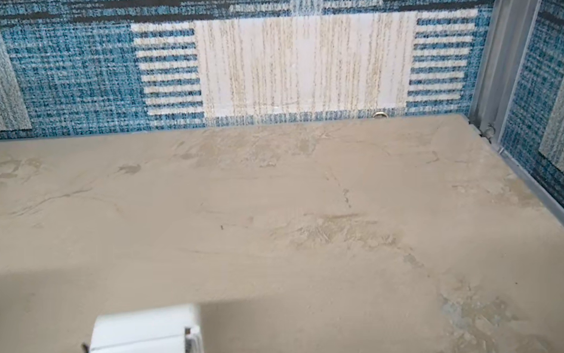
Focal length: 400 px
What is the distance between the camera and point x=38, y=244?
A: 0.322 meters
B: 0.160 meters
A: 0.322 meters
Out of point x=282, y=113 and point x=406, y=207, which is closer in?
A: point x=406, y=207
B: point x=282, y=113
A: point x=406, y=207
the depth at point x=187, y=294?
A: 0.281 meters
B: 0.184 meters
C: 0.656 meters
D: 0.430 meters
A: 0.281 meters
